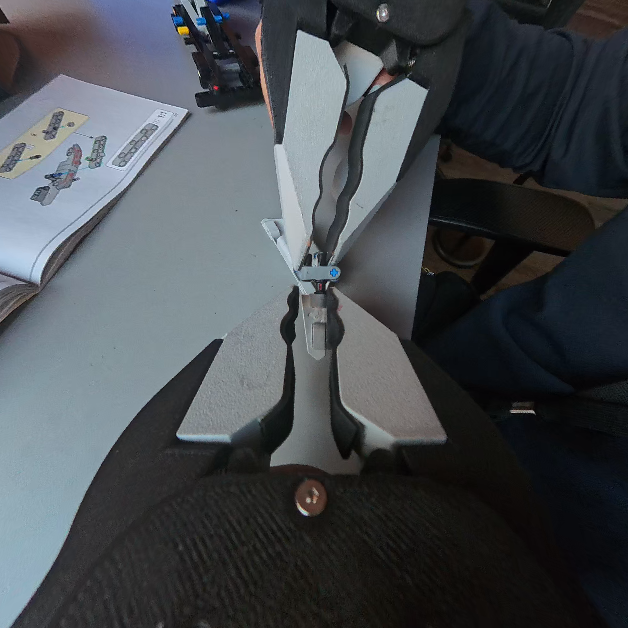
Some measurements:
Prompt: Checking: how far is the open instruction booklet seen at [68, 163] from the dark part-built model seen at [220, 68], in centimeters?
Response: 16.1 cm.

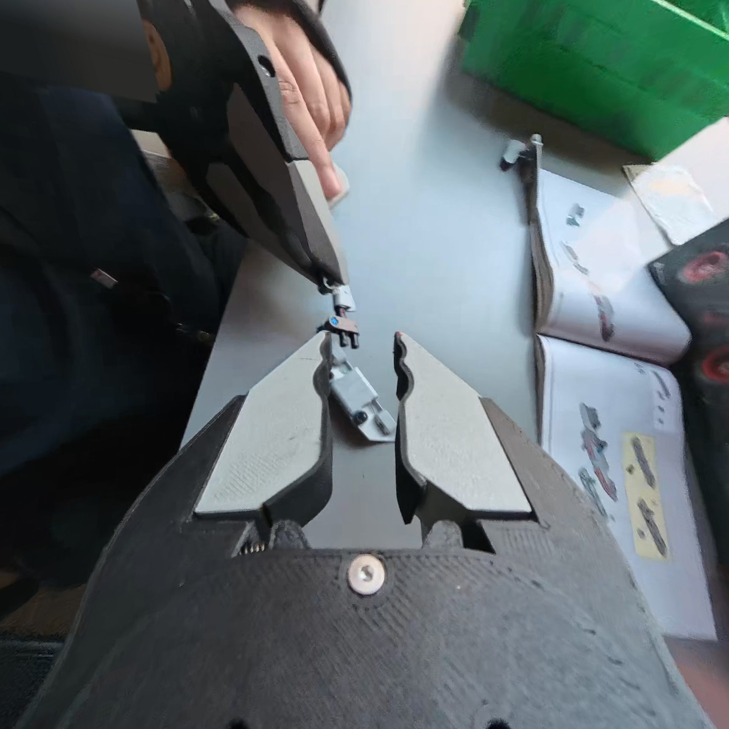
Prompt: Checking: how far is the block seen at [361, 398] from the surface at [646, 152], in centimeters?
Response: 46.6 cm.

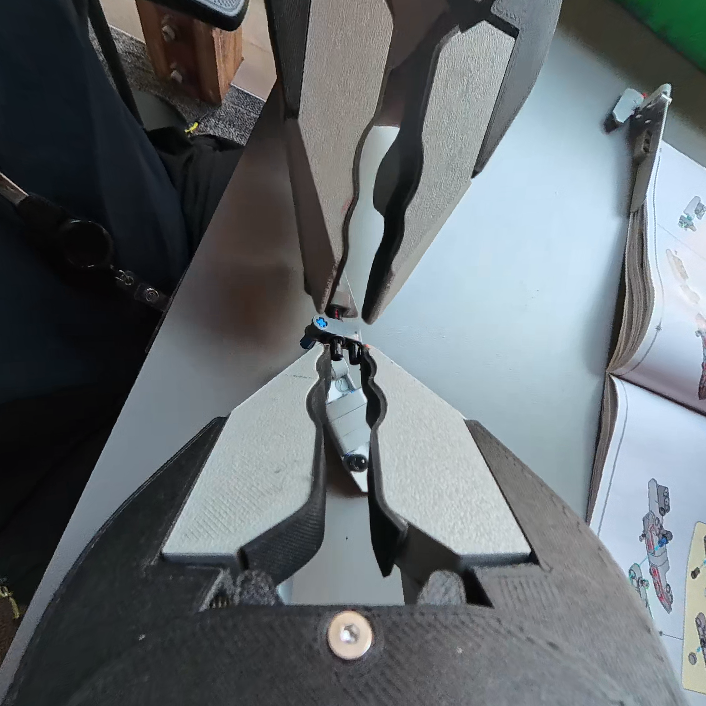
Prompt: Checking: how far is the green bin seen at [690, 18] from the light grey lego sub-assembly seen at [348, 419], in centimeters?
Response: 40.1 cm.

